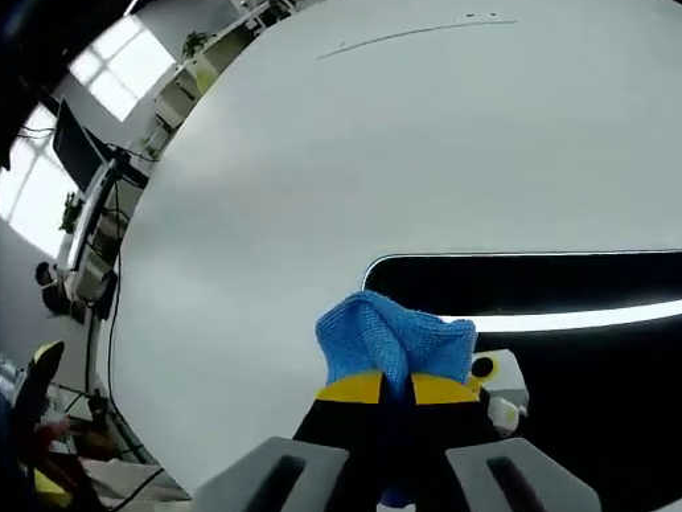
Operator: How far into the scene is pixel (286, 98), counting from the camera, in millimeters?
Robot: 328
Operator: Tell which is farther away: pixel (488, 229) or pixel (583, 335).
Robot: pixel (488, 229)
Operator: How far off is pixel (504, 315) from whoever took this picture, in millimeters?
Robot: 117
Operator: Estimate how far from the lens pixel (600, 207) is. Give it in millimeters.
Robot: 108
Operator: camera to pixel (376, 234) distance pls
Give it in millimeters.
Robot: 175
Operator: Can you measure pixel (600, 207) to pixel (376, 234), in millimeters?
Robot: 146
Operator: What depth does the camera see pixel (280, 270) at, in millimeters?
Robot: 201
